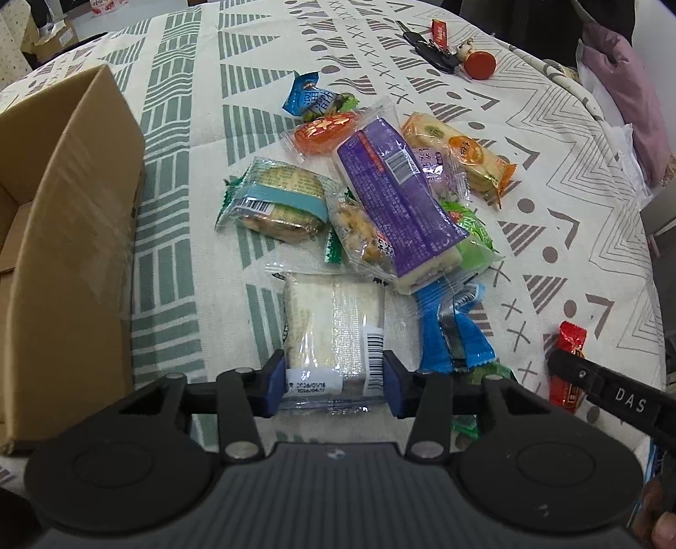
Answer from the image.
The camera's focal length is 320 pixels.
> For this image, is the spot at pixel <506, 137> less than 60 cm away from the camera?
yes
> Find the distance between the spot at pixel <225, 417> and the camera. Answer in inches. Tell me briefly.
In camera coordinates, the spot at pixel <225, 417> has a depth of 2.8 in.
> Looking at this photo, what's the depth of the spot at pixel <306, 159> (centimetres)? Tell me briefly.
Looking through the camera, the spot at pixel <306, 159> is about 22.2 cm away.
